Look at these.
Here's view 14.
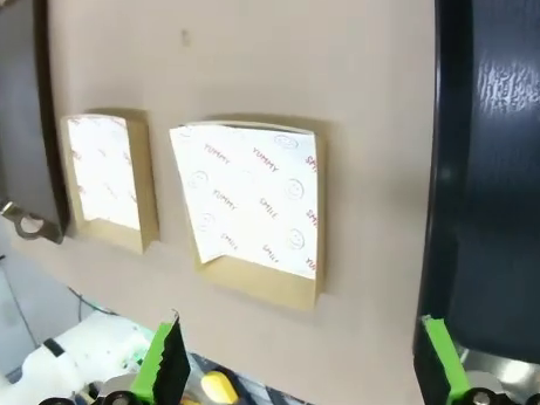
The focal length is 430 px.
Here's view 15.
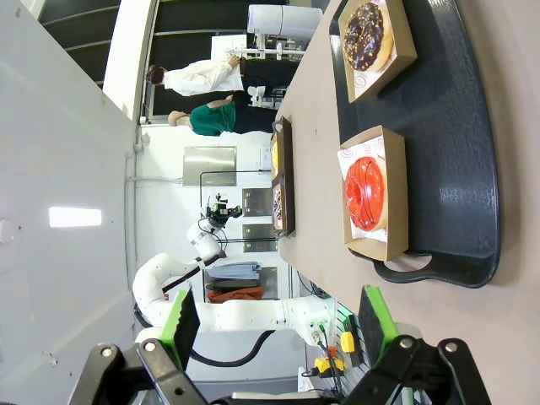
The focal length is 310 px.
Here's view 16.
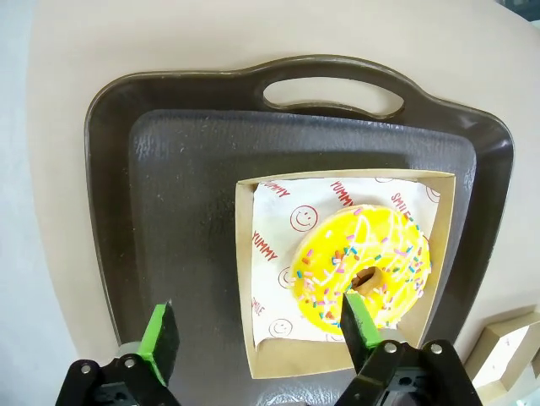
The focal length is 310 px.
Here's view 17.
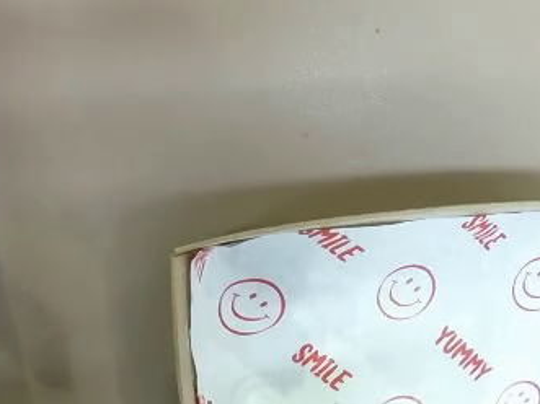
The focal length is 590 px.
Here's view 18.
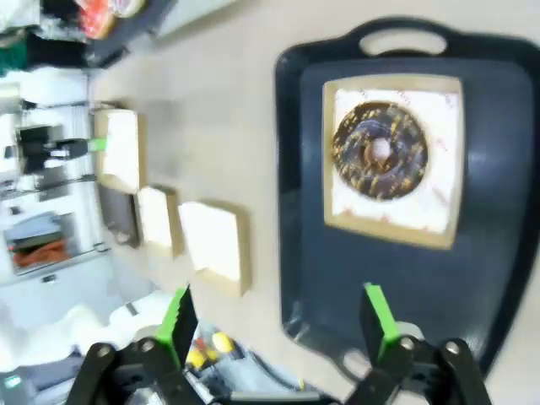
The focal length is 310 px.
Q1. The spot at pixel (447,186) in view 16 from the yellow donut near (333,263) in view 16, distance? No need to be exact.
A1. 0.09 m

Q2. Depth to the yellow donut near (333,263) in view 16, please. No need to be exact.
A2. 0.17 m

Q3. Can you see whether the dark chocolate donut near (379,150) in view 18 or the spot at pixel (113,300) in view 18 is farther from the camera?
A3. The spot at pixel (113,300) in view 18

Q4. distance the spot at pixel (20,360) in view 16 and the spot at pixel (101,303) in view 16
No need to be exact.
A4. 0.18 m

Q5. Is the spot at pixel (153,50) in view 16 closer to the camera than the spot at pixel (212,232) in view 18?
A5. Yes

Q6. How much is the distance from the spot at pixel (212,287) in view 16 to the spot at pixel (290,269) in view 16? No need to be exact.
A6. 0.07 m

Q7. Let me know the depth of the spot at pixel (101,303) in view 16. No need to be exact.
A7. 0.22 m

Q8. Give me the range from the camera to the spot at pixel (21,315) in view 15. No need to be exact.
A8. 1.50 m

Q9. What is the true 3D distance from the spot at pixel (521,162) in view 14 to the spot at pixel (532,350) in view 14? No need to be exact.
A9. 0.14 m

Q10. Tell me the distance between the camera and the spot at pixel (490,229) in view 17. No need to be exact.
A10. 0.16 m

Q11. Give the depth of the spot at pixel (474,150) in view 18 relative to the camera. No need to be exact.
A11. 0.23 m

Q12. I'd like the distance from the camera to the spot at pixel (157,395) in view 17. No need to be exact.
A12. 0.17 m

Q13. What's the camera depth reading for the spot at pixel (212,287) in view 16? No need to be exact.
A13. 0.22 m

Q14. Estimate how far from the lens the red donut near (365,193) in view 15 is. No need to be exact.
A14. 0.34 m

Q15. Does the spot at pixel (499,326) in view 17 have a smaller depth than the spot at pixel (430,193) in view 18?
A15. Yes

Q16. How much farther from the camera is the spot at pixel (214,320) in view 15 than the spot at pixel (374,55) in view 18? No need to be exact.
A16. 0.68 m

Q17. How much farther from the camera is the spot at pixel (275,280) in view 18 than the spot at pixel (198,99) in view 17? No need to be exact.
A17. 0.29 m

